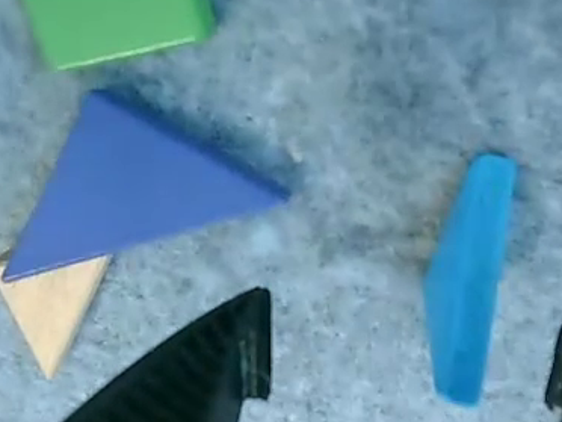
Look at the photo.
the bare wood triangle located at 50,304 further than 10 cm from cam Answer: yep
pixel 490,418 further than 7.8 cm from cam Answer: yep
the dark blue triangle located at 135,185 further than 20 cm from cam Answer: nope
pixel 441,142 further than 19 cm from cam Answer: nope
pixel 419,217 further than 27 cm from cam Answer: nope
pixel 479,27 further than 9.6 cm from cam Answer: yep
